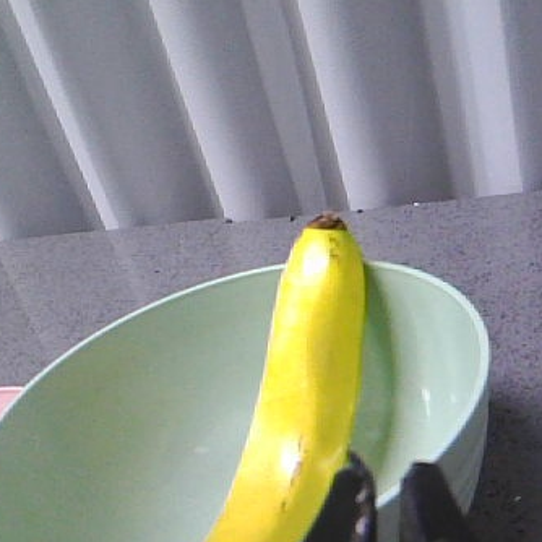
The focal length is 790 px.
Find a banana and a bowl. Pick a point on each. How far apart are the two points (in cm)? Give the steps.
Banana: at (302, 425), depth ≈ 33.2 cm
Bowl: at (99, 479), depth ≈ 34.9 cm
Gap in the image plane ≈ 9.4 cm
Depth gap = 34.9 − 33.2 = 1.7 cm
Total distance = √(gap in the image plane² + depth gap²) = √(9.4² + 1.7²) = 9.6 cm
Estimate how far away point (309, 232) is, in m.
0.354
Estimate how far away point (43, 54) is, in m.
0.708
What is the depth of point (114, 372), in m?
0.369
